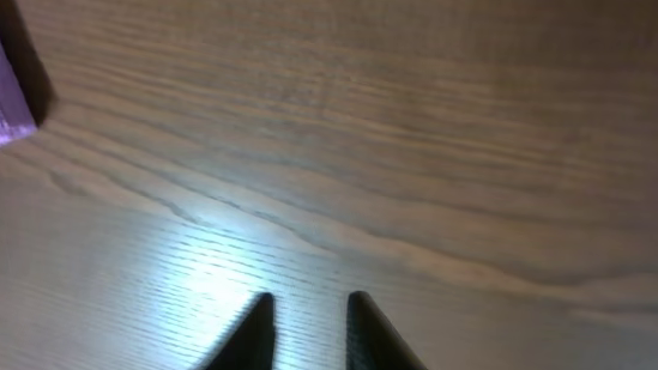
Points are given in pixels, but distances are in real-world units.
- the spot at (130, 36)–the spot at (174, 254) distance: 14.4 cm
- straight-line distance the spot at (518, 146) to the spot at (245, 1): 17.7 cm
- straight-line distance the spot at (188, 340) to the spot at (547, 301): 23.2 cm
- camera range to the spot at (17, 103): 23.7 cm
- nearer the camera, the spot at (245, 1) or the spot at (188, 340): The spot at (245, 1)
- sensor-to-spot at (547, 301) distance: 23.5 cm
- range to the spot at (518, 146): 22.2 cm
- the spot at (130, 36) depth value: 23.6 cm
